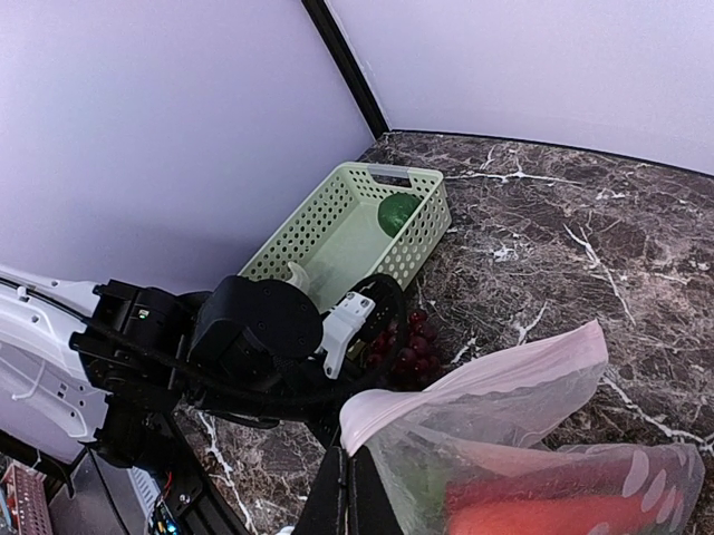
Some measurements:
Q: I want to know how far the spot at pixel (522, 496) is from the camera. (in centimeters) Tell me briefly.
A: The spot at pixel (522, 496) appears at a camera distance of 19.1 centimeters.
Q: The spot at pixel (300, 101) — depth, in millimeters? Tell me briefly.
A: The spot at pixel (300, 101) has a depth from the camera of 716 millimeters.
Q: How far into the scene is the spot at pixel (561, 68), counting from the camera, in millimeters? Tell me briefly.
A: The camera sees the spot at pixel (561, 68) at a depth of 456 millimeters.
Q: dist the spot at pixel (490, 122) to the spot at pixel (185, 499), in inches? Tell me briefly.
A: Between the spot at pixel (490, 122) and the spot at pixel (185, 499), the distance is 30.3 inches.
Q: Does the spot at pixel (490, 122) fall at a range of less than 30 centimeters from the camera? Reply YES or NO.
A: NO
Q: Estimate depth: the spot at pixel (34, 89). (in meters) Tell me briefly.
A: The range from the camera to the spot at pixel (34, 89) is 0.388 meters.
